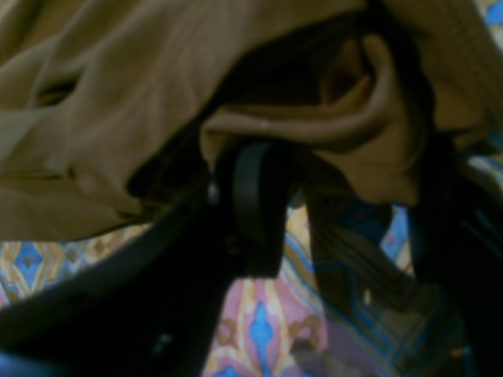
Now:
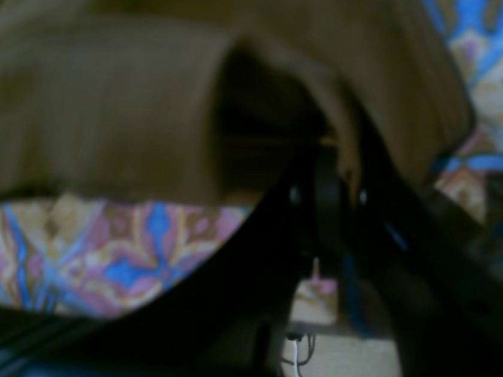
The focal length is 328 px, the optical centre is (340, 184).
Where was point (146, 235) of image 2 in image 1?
[249, 342]
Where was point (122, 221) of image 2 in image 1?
[227, 328]
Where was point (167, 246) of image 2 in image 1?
[271, 355]
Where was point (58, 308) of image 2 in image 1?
out of view
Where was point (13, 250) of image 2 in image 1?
hidden
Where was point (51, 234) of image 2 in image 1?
hidden
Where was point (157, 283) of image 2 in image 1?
out of view
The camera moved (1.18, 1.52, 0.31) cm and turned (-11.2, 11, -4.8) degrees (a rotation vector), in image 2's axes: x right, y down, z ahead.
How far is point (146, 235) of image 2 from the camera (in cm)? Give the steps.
Same point in image 1: (249, 342)
Lens distortion: small
With the camera's turn undone = (249, 342) rotated by (11.2, -11, 4.8) degrees = (175, 267)
Disparity in y = 267 - 235 = 32 px
Pixels from centre = 267 - 184 = 83 px
Depth = (focal length * move down - pixels from centre * move ahead) / disparity = (328 * 1.52 - 83 * 0.31) / 32 = (498.56 - 25.73) / 32 = 472.83 / 32 = 14.8 cm
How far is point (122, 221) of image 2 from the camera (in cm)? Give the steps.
Same point in image 1: (227, 328)
Lens distortion: small
With the camera's turn undone = (227, 328) rotated by (11.2, -11, 4.8) degrees = (151, 253)
Disparity in y = 253 - 221 = 32 px
Pixels from centre = 253 - 184 = 69 px
Depth = (focal length * move down - pixels from centre * move ahead) / disparity = (328 * 1.52 - 69 * 0.31) / 32 = (498.56 - 21.39) / 32 = 477.17 / 32 = 14.9 cm
